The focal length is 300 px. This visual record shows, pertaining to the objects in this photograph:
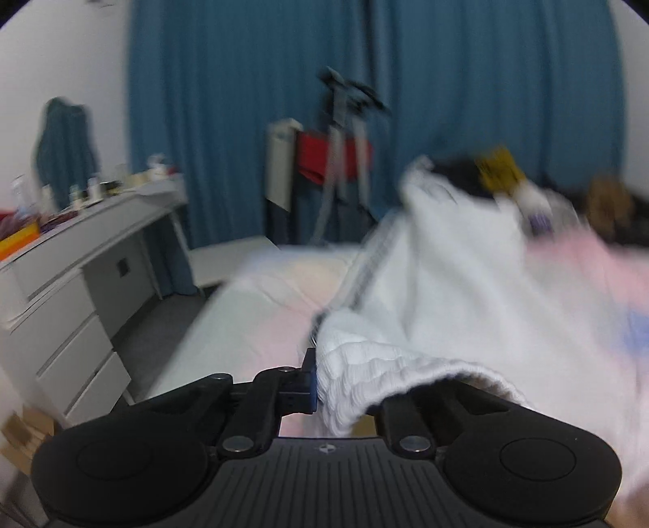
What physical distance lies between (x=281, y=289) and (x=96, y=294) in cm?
148.0

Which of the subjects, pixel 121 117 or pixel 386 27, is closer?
pixel 386 27

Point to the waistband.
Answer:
(365, 365)

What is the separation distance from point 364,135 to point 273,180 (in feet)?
1.531

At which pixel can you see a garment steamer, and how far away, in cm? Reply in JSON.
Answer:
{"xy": [335, 153], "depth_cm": 128.5}

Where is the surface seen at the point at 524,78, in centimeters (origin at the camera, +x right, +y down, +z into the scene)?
(110.7, -114.9, 115.6)

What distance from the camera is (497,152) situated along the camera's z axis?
48.01 inches

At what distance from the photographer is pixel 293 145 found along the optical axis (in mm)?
1084

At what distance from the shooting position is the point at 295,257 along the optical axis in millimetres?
623

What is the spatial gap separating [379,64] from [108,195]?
153.6 cm

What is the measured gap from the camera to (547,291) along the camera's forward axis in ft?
1.512

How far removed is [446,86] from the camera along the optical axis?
50.20 inches

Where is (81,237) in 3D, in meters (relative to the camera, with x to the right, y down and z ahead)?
(-0.916, -0.162, 0.841)

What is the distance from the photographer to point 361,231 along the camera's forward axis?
63.24 inches

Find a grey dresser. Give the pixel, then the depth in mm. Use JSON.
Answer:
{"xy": [78, 276], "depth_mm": 829}

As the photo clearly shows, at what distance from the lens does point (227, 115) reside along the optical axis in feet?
4.765

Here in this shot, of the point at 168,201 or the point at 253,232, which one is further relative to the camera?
the point at 253,232

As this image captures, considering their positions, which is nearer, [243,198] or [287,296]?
[287,296]

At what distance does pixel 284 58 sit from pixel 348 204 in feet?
2.930

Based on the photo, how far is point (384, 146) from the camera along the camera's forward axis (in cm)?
146.9

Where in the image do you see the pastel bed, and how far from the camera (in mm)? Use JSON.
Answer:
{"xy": [259, 325], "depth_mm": 443}
